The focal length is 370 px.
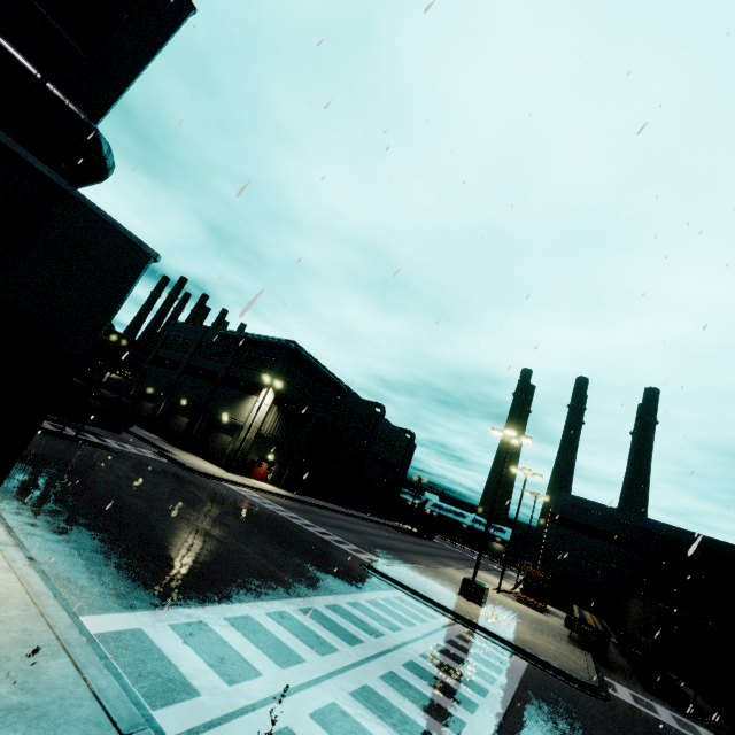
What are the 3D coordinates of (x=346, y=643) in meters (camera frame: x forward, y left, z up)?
(9.33, 0.54, -7.01)

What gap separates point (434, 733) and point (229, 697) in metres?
4.13

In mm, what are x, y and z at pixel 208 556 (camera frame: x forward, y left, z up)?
(11477, 4967, -5900)

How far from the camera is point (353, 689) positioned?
7367 millimetres

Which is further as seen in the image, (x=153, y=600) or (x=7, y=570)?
(x=153, y=600)

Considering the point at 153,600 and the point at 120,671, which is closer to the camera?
the point at 120,671

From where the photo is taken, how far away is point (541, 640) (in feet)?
59.4

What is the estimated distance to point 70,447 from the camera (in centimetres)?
1902

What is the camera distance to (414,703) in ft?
25.6

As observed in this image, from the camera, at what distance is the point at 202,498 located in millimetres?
19781

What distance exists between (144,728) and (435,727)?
18.9 feet

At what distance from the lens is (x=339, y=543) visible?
23.4 metres

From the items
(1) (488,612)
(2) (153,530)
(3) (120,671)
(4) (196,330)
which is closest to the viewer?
(3) (120,671)

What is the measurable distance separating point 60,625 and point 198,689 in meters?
2.22

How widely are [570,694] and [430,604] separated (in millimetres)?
5886

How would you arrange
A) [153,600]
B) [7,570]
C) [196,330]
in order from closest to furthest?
1. [7,570]
2. [153,600]
3. [196,330]

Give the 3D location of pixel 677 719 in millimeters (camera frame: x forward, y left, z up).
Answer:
(15031, -12659, -14397)

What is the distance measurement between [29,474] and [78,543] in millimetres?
5541

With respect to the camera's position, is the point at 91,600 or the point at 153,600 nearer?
the point at 91,600

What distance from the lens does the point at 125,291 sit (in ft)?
13.9

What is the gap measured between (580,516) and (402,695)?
37.6 m

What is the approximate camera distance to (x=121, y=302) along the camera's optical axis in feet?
13.9

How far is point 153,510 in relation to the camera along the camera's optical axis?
45.7 ft
